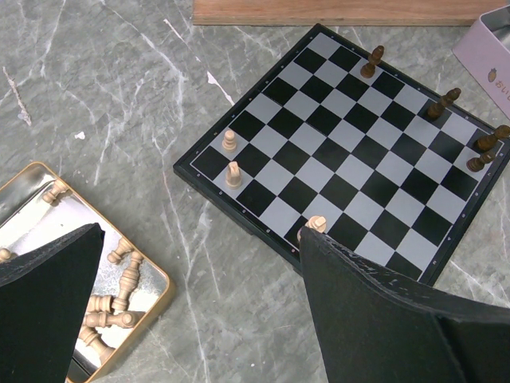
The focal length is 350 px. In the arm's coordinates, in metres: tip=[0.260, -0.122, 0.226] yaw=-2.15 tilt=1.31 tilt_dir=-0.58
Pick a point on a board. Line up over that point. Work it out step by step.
Board: pixel (347, 159)
Going straight down, the gripper lands at: (207, 298)
Error right in the picture ≈ 0.152 m
Error up in the picture ≈ 0.149 m
Picture right, in the arm's axes = (cos(yaw), sin(yaw)) = (cos(-2.15), sin(-2.15)) = (-0.547, -0.837)
Picture up, in the arm's axes = (-sin(yaw), cos(yaw)) = (0.837, -0.547)
Move = error right * picture right + error up * picture up = 0.152 * (-0.547, -0.837) + 0.149 * (0.837, -0.547) = (0.042, -0.209) m
New position = tip + move = (0.260, -0.122) + (0.042, -0.209) = (0.302, -0.331) m
Distance to move = sqrt(0.042^2 + (-0.209)^2) = 0.213 m
Lined up before the move (within 0.02 m)? 0.213 >= 0.02, so no
